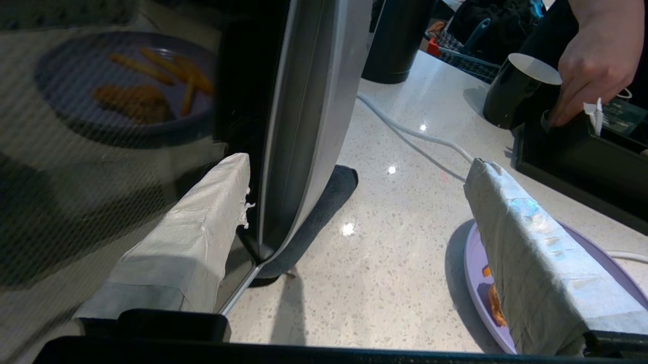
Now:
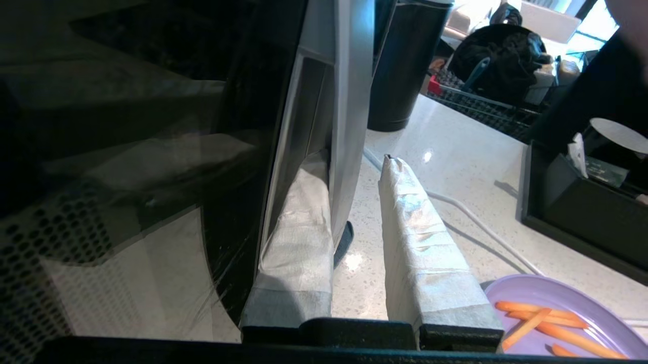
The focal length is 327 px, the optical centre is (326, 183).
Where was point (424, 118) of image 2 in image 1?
[425, 73]
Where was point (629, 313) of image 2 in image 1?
[607, 247]
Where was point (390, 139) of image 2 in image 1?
[391, 91]
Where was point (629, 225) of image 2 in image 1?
[612, 167]
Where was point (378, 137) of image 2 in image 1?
[379, 88]
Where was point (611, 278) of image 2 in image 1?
[593, 218]
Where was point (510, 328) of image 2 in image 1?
hidden
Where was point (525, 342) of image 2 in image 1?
hidden
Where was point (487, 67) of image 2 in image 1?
[487, 28]
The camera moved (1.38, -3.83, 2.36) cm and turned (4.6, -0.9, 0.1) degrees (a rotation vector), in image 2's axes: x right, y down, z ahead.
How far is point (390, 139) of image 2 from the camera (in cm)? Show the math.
Same point in image 1: (391, 91)
Lens distortion: small
Without the rotation = (391, 91) rotated by (-4.6, 0.9, -0.1) degrees = (395, 118)
Parallax in y = 118 - 139 = -21 px
Pixels from centre = 118 - 183 = -65 px
Depth = (focal length * move down - pixels from centre * move ahead) / parallax = (327 * (-3.83) - (-65) * 2.36) / (-21) = (-1252.41 - (-153.4)) / (-21) = -1099.01 / (-21) = 52.3 cm
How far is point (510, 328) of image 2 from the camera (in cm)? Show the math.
Same point in image 1: hidden, so can't triangulate
Depth ~ 31.3 cm
